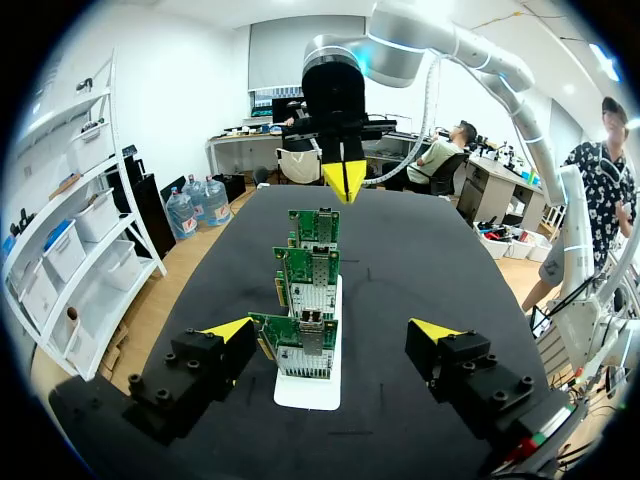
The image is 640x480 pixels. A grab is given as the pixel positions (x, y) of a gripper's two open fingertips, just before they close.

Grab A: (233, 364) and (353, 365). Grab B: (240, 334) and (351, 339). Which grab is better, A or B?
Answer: B

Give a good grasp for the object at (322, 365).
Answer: [[243, 336], [347, 334]]

